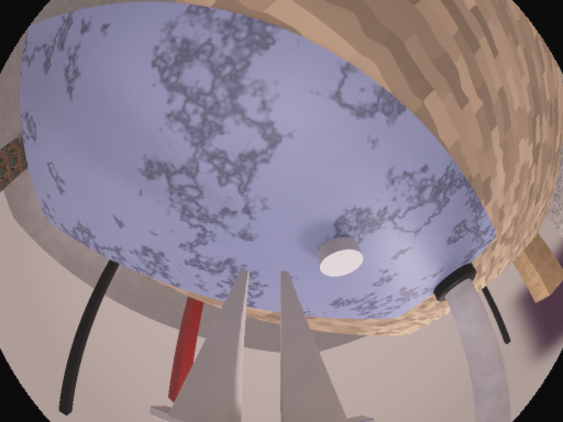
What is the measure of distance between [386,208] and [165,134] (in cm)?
15.6

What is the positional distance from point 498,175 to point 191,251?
1.046 feet

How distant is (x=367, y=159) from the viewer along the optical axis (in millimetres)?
107

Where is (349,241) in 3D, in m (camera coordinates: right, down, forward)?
(0.053, 0.024, 0.144)

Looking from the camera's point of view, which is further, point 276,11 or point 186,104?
point 186,104

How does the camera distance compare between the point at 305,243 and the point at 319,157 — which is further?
the point at 305,243

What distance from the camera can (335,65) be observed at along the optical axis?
7.4cm

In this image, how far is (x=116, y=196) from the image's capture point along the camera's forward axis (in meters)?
0.12

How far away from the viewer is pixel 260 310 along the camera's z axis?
0.24 m

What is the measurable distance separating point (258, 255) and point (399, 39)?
0.18m

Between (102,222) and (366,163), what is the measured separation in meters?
0.23

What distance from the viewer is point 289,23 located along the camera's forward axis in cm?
6.2

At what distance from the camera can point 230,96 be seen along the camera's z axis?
84 millimetres

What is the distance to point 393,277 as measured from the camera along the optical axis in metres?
0.20

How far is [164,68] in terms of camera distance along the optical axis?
0.07 m

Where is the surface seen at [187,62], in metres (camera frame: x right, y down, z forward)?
(-0.047, -0.075, 0.070)

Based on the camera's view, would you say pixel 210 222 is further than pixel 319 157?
Yes
